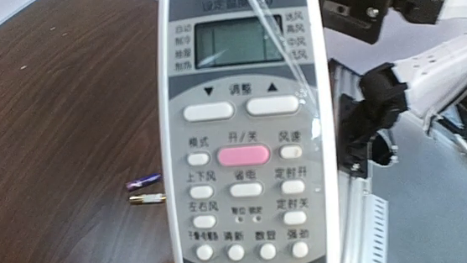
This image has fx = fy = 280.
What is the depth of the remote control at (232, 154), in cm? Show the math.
Actual span ≈ 5.1 cm
Edge pixels: (163, 159), (334, 148)
Apparent span = sqrt((334 - 163)^2 + (159 - 148)^2) = 171 px
Distance = focal length * actual span / apparent span = 280 * 5.1 / 171 = 8.4 cm
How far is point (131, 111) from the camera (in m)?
0.381
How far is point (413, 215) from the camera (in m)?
0.467
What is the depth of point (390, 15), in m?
0.532
